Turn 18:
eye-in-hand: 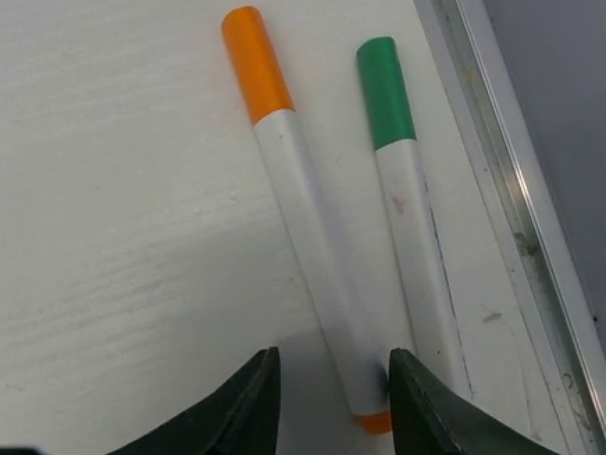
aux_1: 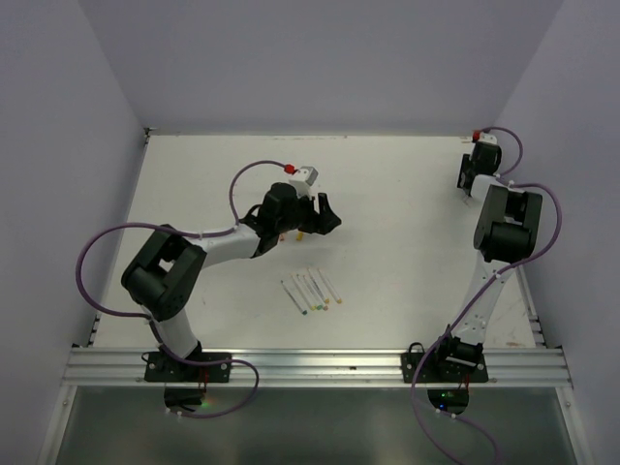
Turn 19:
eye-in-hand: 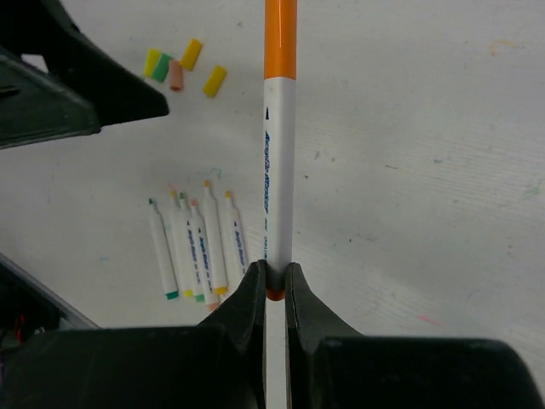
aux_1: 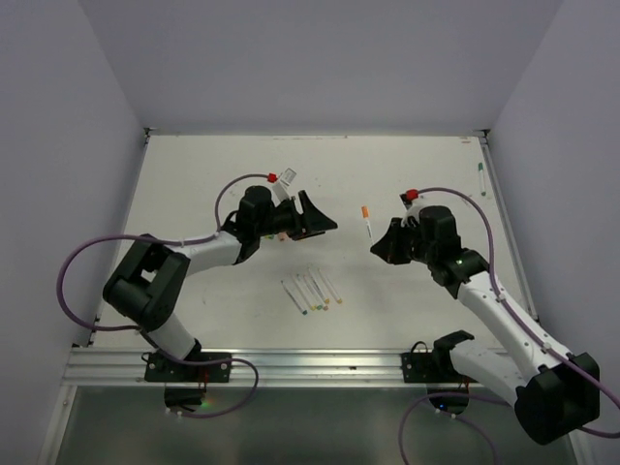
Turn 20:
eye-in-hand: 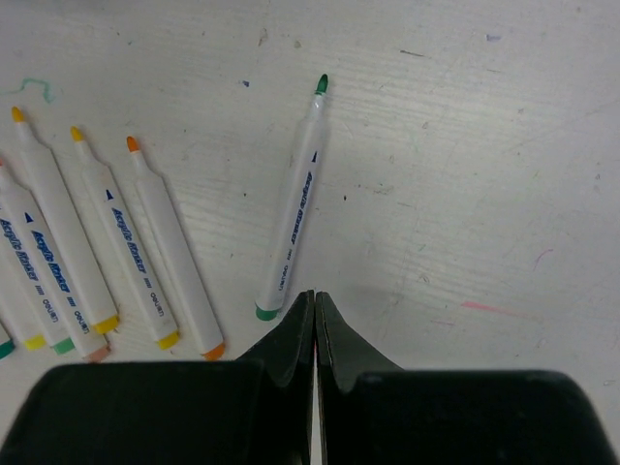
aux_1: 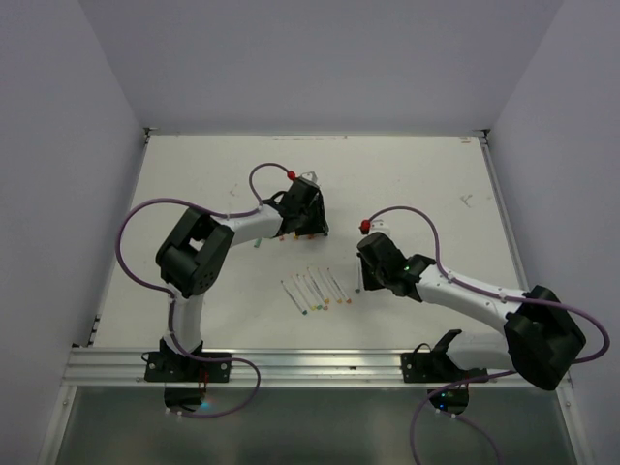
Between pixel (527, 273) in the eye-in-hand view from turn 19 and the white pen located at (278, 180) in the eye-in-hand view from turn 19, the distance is 19 cm.
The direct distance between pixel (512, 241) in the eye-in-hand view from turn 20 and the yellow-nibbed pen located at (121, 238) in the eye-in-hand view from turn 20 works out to 18 cm.
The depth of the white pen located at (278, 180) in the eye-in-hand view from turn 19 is 13 cm.
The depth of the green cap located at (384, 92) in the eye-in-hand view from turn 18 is 16 cm.
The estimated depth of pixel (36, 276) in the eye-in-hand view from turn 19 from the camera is 48 cm.
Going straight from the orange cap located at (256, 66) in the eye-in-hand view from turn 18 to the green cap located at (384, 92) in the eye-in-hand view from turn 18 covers 4 cm.
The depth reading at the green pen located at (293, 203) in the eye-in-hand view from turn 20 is 17 cm.
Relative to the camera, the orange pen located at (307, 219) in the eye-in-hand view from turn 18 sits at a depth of 16 cm.
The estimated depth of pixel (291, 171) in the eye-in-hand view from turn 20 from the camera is 17 cm.
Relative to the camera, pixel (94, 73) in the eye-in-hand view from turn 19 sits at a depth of 21 cm.
